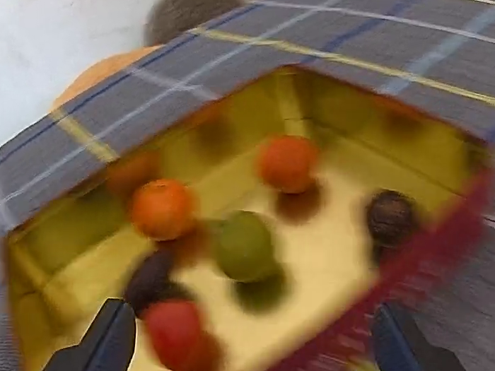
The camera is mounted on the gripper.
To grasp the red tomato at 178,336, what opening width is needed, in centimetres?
approximately 2.5 centimetres
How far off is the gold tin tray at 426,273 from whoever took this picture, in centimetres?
approximately 17.8 centimetres
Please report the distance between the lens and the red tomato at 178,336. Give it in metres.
approximately 0.186 metres
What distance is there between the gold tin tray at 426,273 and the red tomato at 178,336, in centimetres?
approximately 11.3 centimetres
